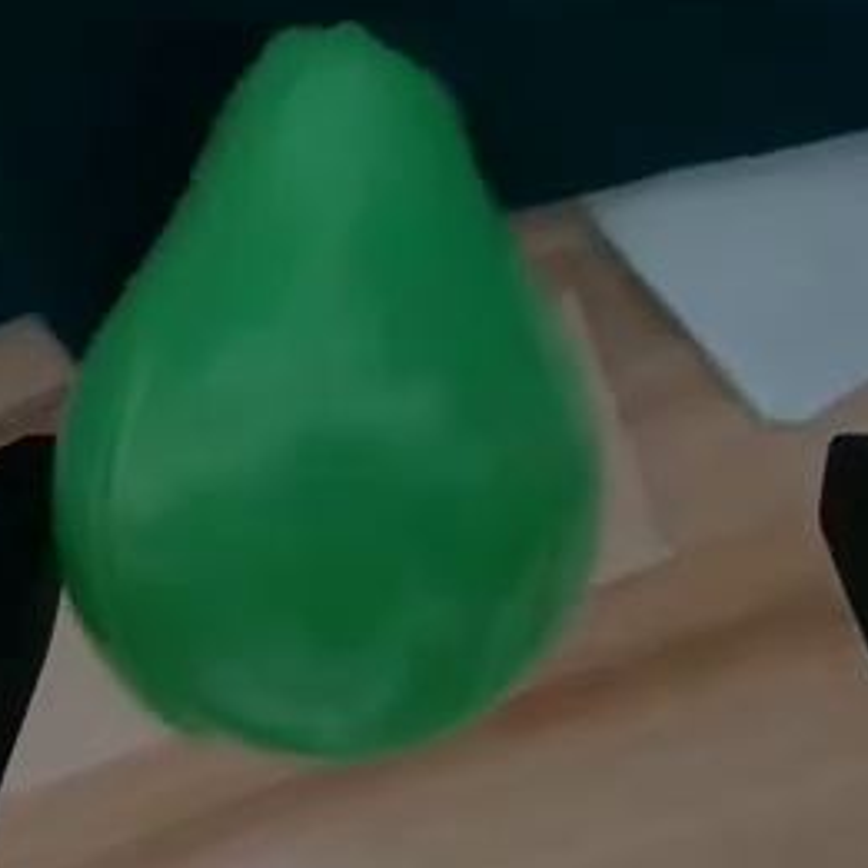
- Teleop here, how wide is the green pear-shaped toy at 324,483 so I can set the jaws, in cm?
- It's about 4.8cm across.
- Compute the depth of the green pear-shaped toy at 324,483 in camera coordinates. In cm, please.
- Roughly 8.6cm.
